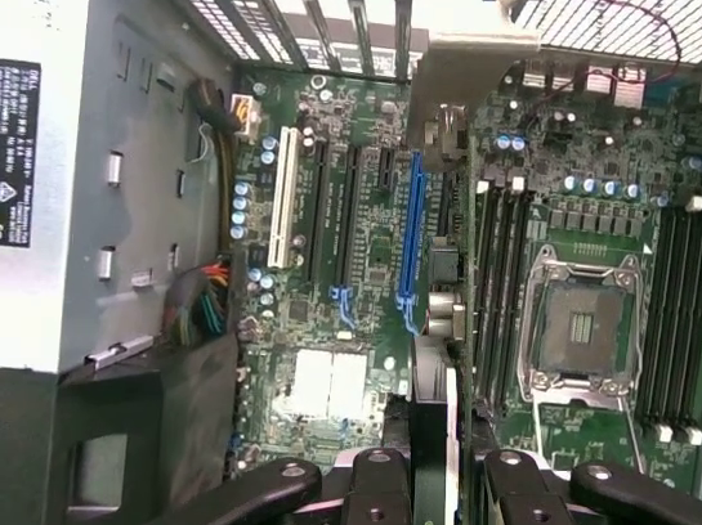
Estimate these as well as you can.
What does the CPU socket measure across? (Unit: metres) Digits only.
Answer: 0.077
